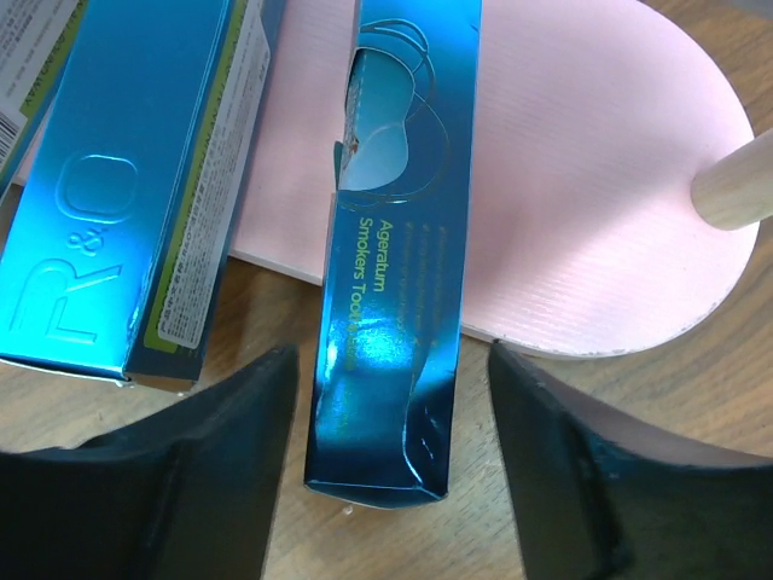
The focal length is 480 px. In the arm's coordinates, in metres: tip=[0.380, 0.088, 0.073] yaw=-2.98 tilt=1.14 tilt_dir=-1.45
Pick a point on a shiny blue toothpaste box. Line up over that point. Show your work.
Shiny blue toothpaste box: at (382, 405)
Where the gripper would land: (391, 354)
Error right in the image: about -0.005 m
Error up in the image: about -0.016 m
Image right, in the arm's axes = (cos(yaw), sin(yaw)) = (cos(-2.98), sin(-2.98)) = (-0.987, -0.161)
Image up, in the arm's axes = (-sin(yaw), cos(yaw)) = (0.161, -0.987)
Move = error right * image right + error up * image up = -0.005 * (-0.987, -0.161) + (-0.016) * (0.161, -0.987) = (0.002, 0.017) m
Goal = tip + move = (0.380, 0.088) + (0.002, 0.017) = (0.382, 0.105) m
Distance to move = sqrt(0.002^2 + 0.017^2) = 0.017 m
Lined up before the move (within 0.02 m)? 0.017 < 0.02, so yes
